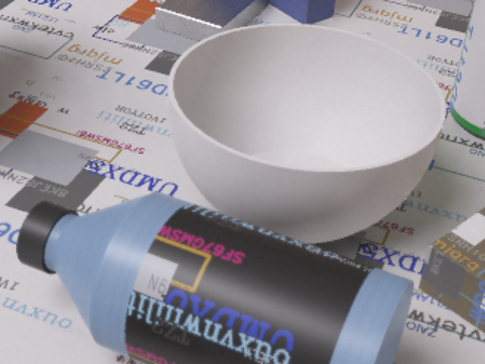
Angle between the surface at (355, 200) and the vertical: 8°
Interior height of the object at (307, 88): 6.5 centimeters
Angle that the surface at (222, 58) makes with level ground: 85°
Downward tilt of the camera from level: 37°
